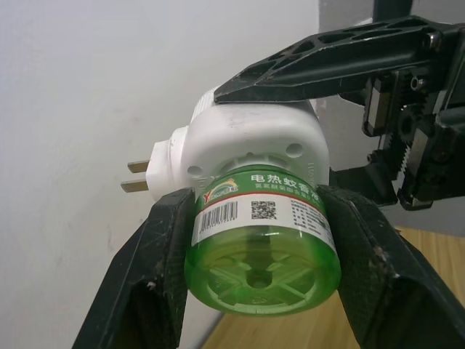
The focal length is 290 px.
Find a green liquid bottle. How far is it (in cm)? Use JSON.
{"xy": [261, 251], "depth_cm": 6.7}
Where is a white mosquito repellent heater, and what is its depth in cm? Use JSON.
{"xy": [254, 149], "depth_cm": 9.1}
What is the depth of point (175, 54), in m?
0.349
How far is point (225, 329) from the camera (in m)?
0.366
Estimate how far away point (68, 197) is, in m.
0.256
